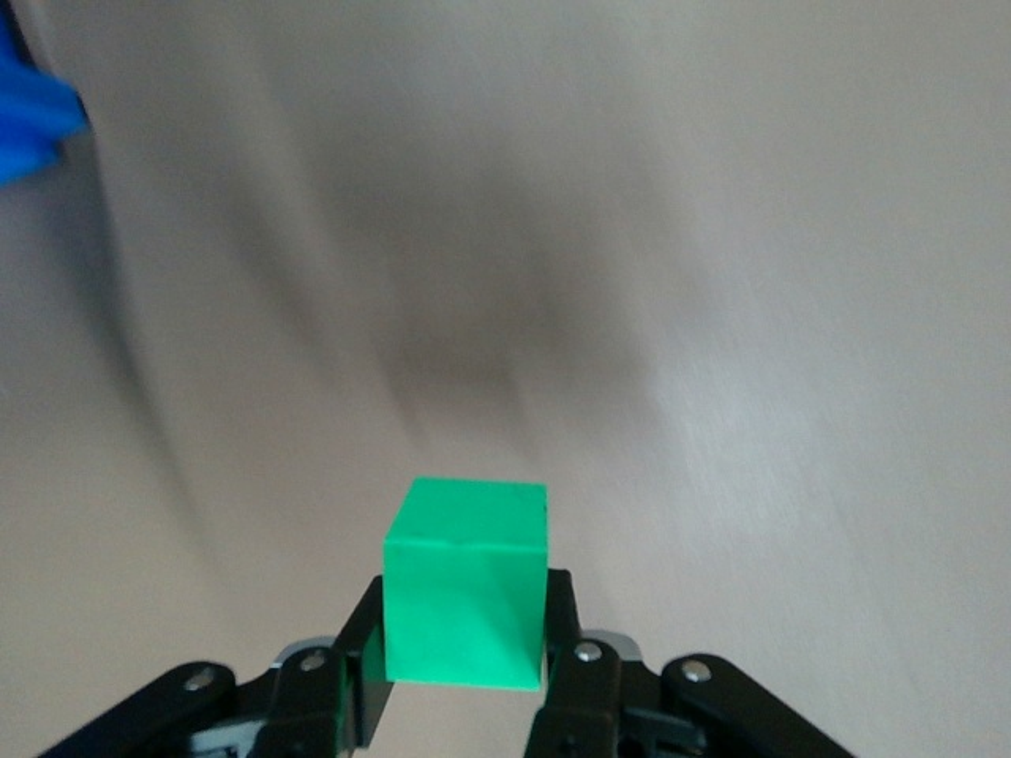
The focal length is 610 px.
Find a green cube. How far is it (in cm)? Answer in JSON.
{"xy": [465, 551], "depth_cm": 12.6}
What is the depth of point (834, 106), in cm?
20.4
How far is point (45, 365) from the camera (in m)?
0.27
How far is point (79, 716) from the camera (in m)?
0.30
